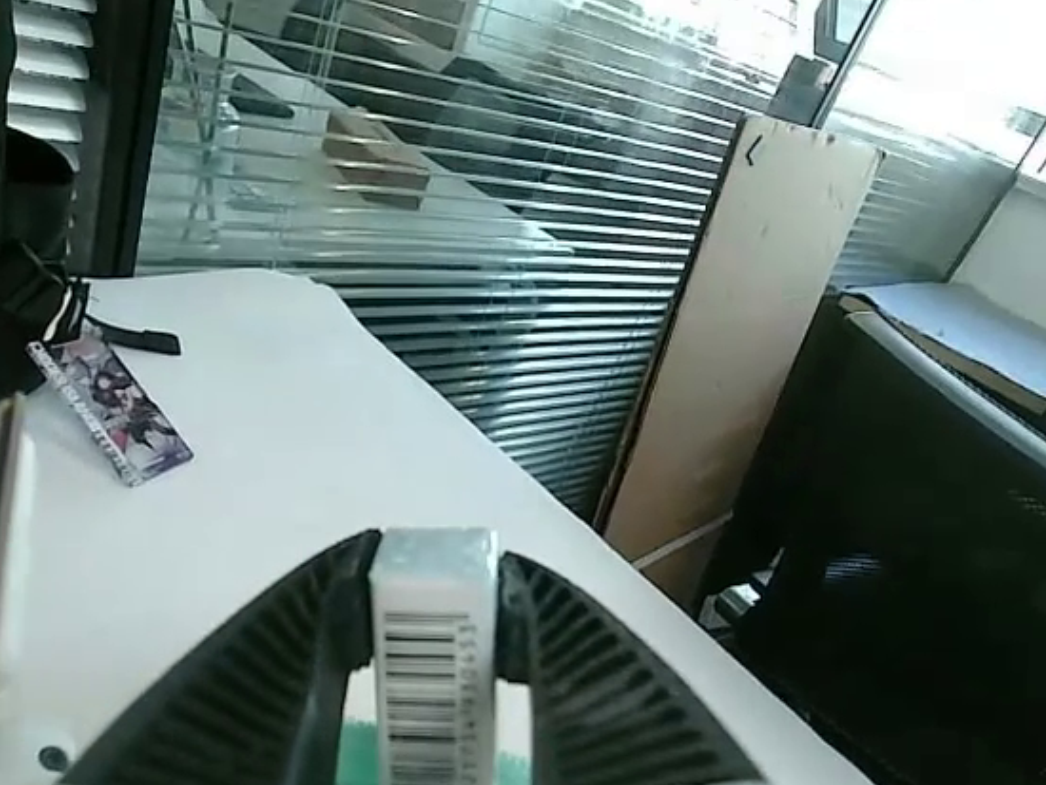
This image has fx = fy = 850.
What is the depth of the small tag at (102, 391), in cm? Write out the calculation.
Actual size: about 9.5 cm
Endpoints: (68, 342), (160, 474)
Size in pixels = sqrt((160 - 68)^2 + (474 - 342)^2) = 161 px
Depth = focal length * actual size / size in pixels = 850 * 9.5 / 161 = 50.2 cm
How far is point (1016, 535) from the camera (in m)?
0.493
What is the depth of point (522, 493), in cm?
60.9
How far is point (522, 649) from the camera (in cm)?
11.9
